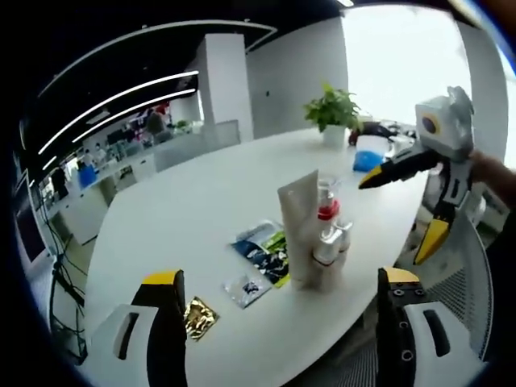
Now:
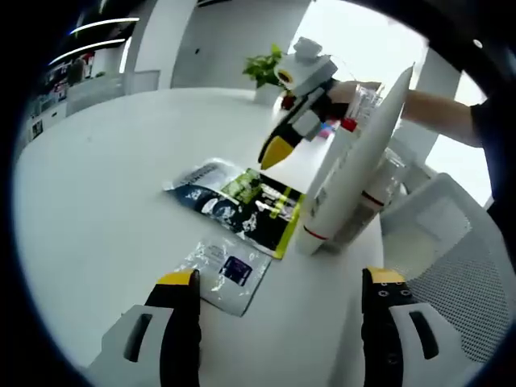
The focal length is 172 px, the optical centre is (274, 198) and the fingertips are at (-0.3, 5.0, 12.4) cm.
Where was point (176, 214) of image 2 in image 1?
[232, 260]
